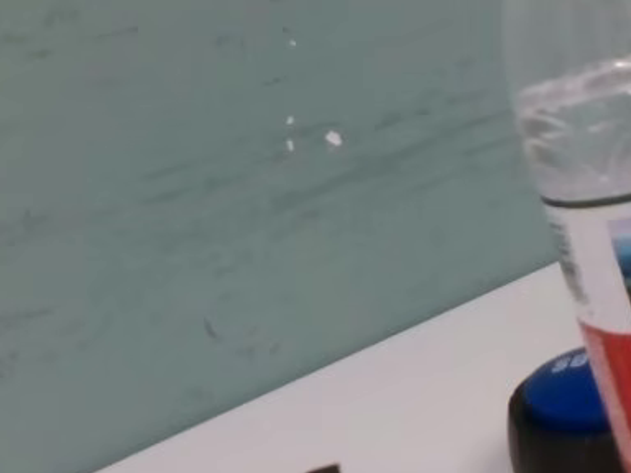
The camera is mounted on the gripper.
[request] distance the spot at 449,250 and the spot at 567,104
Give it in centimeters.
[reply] 35.9 cm
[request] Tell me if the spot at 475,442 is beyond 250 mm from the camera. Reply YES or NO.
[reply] YES
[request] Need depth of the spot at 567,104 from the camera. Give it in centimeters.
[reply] 24.4 cm
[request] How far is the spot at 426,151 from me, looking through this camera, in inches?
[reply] 23.2 in
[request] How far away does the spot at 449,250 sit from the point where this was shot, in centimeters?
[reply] 60.0 cm
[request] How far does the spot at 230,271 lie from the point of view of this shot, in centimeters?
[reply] 55.2 cm
